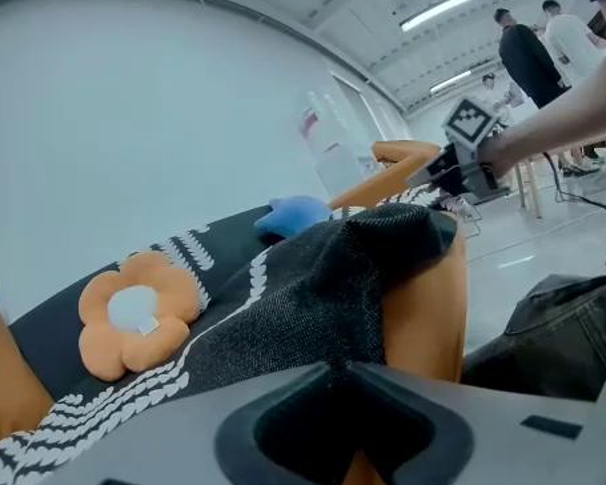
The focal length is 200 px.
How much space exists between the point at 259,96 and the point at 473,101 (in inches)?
49.72

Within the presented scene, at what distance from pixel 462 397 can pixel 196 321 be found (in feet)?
1.591

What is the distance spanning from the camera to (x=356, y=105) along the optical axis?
8.786 ft

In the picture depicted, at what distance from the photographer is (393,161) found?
119.5cm

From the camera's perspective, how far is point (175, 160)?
2.284ft

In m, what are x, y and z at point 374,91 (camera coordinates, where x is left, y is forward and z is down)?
(-1.367, 3.546, -3.208)

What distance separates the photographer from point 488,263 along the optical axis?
0.717 m

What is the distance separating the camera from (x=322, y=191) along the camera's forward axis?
3.957 feet

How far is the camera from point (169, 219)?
627 millimetres

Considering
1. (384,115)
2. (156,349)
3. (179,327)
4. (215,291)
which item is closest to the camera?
(156,349)

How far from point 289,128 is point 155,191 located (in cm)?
89.0

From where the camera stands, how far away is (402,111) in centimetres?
424.0

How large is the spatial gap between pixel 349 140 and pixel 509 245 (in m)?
1.064

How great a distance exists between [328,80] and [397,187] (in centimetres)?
210.9

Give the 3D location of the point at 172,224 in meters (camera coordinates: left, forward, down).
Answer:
(0.433, 0.627, -0.066)

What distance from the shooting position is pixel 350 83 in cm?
274.7

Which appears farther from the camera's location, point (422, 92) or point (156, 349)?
point (422, 92)

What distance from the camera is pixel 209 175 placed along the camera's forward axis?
772 mm

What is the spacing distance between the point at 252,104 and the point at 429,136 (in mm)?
4563

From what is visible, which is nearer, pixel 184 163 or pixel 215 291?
pixel 215 291

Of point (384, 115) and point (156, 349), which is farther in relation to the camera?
point (384, 115)

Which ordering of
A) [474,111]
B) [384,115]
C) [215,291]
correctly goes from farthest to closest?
[384,115], [215,291], [474,111]

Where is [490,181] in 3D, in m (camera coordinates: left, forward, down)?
(-0.294, 0.235, -0.108)
